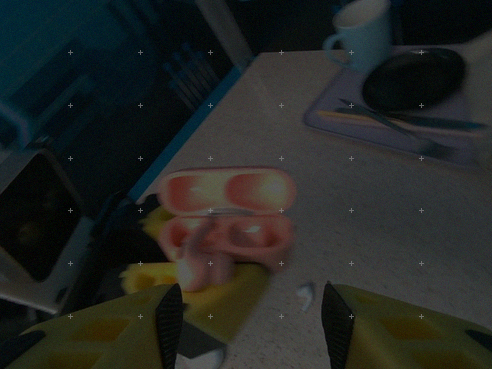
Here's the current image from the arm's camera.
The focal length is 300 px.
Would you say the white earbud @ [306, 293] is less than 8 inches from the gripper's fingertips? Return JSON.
{"value": false}
